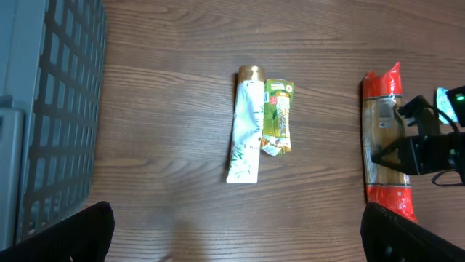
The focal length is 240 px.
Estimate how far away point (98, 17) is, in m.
0.34
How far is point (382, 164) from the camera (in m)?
0.46
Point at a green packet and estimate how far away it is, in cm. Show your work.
Pixel: (278, 86)
Endpoints: (275, 155), (279, 79)
Size in pixels = √((279 - 275)² + (155 - 79)²) = 76 px
Real size ≈ 13.9 cm
Distance = focal length × real size / size in pixels = 240 × 13.9 / 76 = 43.9 cm
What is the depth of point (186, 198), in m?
0.42
